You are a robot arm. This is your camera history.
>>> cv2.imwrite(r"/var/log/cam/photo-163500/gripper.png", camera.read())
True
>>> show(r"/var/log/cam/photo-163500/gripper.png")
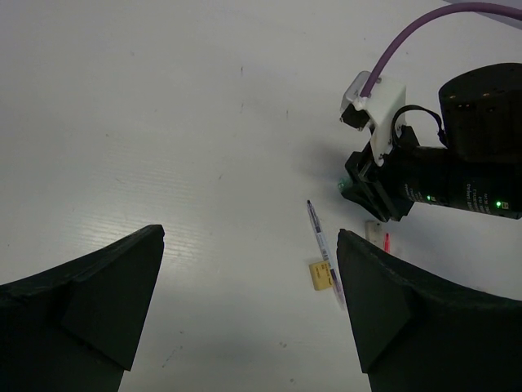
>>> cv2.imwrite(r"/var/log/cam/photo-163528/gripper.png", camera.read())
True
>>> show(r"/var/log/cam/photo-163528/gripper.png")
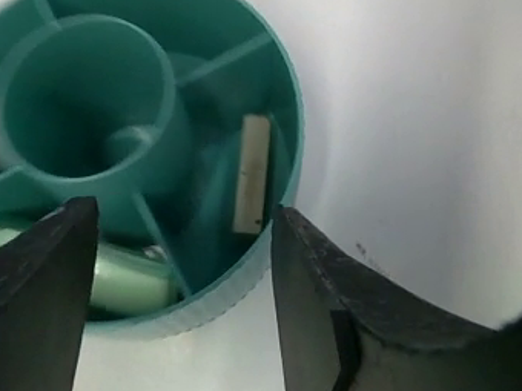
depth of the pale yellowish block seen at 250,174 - 27 cm.
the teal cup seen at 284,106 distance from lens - 24 cm.
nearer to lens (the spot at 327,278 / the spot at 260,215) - The spot at 327,278.
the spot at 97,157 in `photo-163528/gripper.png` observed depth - 27 cm.
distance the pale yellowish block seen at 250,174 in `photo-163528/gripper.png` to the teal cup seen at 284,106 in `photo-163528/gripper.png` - 4 cm.
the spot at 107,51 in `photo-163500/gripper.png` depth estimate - 39 cm.
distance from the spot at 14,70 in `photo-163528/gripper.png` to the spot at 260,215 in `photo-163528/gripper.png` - 12 cm.
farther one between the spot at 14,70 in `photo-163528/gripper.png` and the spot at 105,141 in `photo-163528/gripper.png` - The spot at 105,141 in `photo-163528/gripper.png`.
